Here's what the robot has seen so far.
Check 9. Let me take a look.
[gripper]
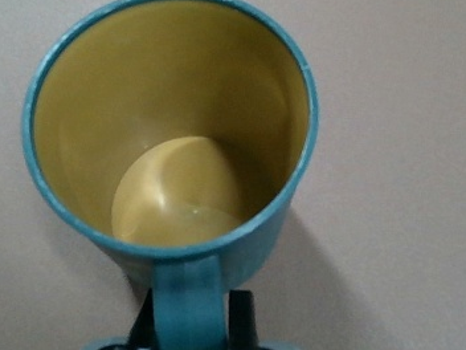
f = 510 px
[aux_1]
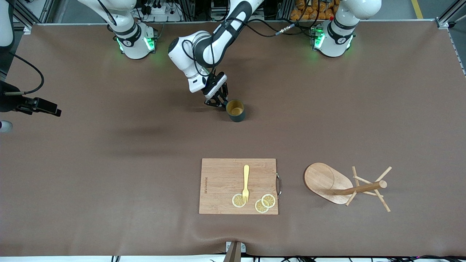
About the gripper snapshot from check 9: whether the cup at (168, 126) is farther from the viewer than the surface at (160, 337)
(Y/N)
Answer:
Y.
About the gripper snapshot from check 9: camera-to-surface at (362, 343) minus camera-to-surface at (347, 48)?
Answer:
About -55 mm.
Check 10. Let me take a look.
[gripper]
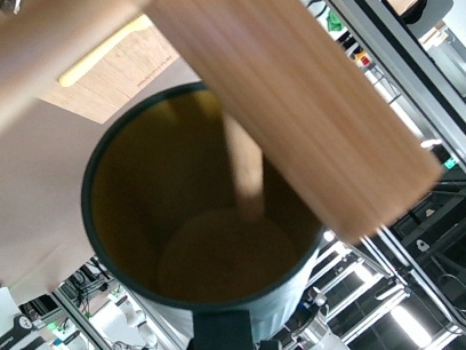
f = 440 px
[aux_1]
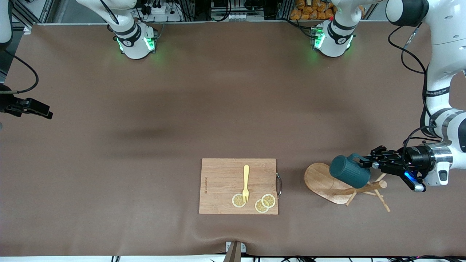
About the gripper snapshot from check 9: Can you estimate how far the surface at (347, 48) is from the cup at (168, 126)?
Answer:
About 113 mm.
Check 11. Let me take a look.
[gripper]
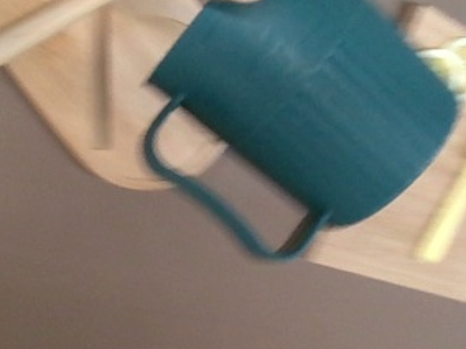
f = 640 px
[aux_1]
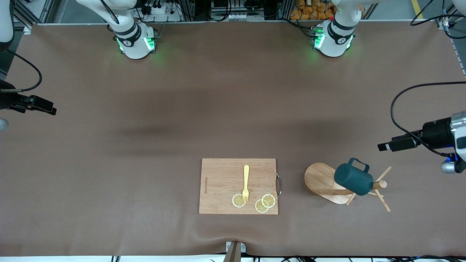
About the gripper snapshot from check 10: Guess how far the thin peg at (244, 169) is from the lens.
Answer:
About 151 mm.
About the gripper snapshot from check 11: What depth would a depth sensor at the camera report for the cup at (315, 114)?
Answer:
About 220 mm.
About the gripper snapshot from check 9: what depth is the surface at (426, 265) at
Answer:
About 211 mm.
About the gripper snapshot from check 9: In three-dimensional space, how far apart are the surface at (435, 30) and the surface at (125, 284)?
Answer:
About 193 mm.
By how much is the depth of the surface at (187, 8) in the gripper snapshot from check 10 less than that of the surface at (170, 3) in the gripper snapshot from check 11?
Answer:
378 mm.
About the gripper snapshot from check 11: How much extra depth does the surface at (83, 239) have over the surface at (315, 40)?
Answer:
About 279 mm.
